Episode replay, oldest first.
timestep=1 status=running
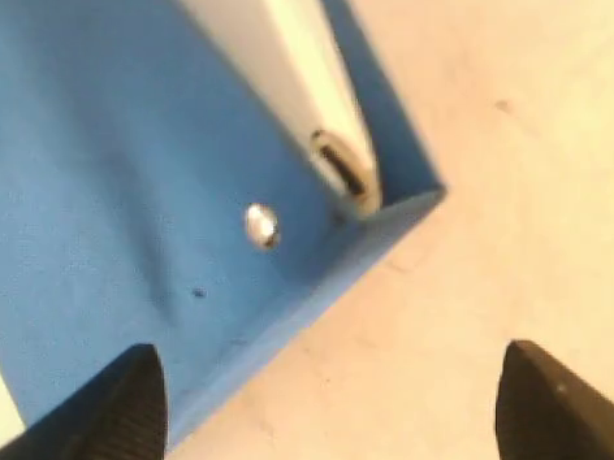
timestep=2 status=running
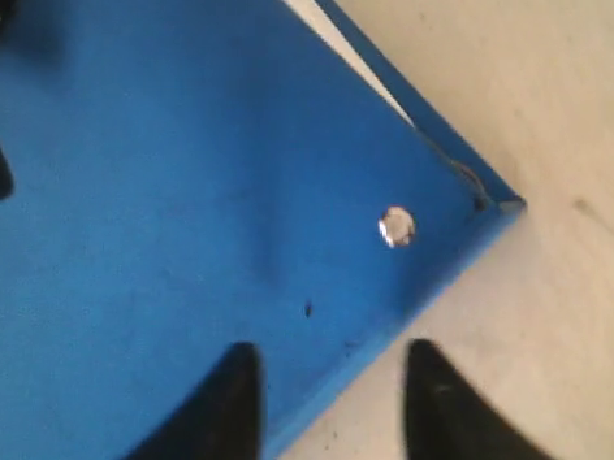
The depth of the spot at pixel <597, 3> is 14 cm.
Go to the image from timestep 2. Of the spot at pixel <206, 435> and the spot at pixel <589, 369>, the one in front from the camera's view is the spot at pixel <206, 435>.
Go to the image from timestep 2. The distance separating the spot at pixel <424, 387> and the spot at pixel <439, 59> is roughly 10 cm.
